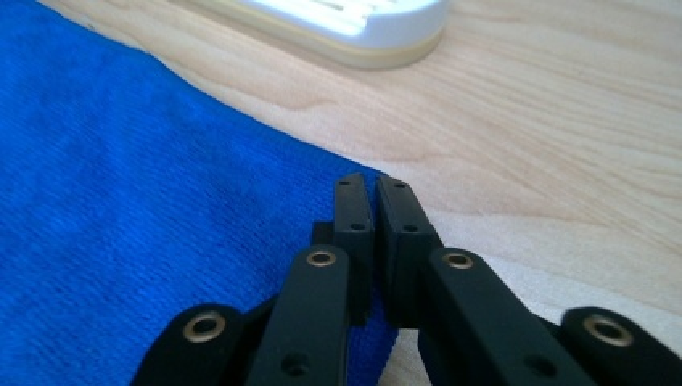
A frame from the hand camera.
What's the depth to the rack at [346, 24]? Answer: ~14.5 cm
At what distance from the camera does the point at [462, 166] appear? Answer: ~12.9 cm
What is the distance between the point at [594, 28] and the cloth at [145, 185], measured point to point? Answer: ~21.3 cm
Has the point at [193, 36] got more than 30 cm of space between it and the camera? Answer: no
hey which is further back, the cloth at [145, 185] or the point at [208, 290] Answer: the cloth at [145, 185]
how far between the rack at [346, 24] and the point at [494, 266] Answer: ~11.0 cm
